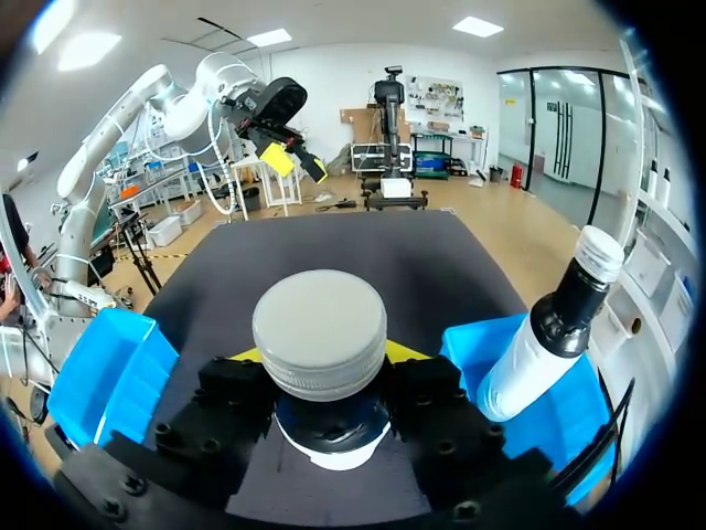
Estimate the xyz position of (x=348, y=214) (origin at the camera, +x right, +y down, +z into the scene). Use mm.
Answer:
(21, -114, 599)

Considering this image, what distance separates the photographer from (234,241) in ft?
1.731

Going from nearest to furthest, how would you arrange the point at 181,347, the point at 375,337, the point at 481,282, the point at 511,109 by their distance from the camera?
the point at 375,337, the point at 181,347, the point at 481,282, the point at 511,109

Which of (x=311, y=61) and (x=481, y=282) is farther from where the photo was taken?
(x=311, y=61)

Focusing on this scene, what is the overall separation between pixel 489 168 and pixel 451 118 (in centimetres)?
114.6

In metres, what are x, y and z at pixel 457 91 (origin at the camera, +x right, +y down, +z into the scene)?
(2.123, -3.034, 3.014)

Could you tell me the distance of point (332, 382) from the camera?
0.213 ft

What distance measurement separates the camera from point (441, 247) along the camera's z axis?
44.2 cm

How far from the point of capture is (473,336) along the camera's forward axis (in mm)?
198

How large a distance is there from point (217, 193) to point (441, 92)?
396.1 cm

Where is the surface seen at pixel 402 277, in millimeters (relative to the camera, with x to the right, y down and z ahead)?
(103, 32, 378)

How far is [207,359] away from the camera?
0.257m

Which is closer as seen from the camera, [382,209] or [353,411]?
[353,411]

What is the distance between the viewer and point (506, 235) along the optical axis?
74.93 inches

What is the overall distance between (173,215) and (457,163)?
4590mm

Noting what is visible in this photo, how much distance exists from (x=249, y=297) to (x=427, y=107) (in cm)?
436.4

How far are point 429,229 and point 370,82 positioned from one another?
3.941m

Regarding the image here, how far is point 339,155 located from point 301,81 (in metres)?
1.568

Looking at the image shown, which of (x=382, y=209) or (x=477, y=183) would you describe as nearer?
(x=382, y=209)

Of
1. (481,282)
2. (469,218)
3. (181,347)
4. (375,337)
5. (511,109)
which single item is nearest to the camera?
(375,337)

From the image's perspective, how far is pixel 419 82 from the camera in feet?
9.952

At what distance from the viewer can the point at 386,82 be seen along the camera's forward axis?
70.72 inches

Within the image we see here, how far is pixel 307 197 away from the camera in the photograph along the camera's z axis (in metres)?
3.011
